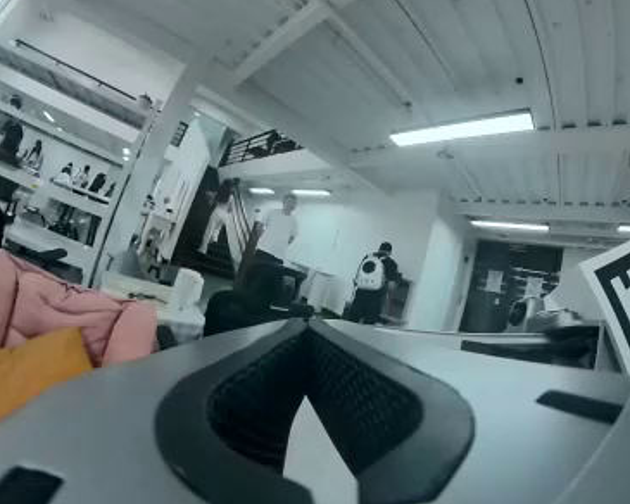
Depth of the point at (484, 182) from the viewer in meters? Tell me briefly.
Seen from the camera, the point at (484, 182) lies at a depth of 3.15 m.
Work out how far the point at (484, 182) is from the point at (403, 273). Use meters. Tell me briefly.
Straight-line distance, the point at (484, 182) to the point at (403, 273): 1.70 m.
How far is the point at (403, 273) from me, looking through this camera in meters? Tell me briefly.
From the viewpoint of this photo, the point at (403, 273) is 3.68 m away.
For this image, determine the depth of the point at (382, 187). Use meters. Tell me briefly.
The camera is separated from the point at (382, 187) by 3.94 m.
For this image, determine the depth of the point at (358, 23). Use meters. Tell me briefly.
The distance from the camera to the point at (358, 23) is 1.37 m.
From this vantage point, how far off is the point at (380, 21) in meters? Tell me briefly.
The camera sees the point at (380, 21) at a depth of 1.31 m.
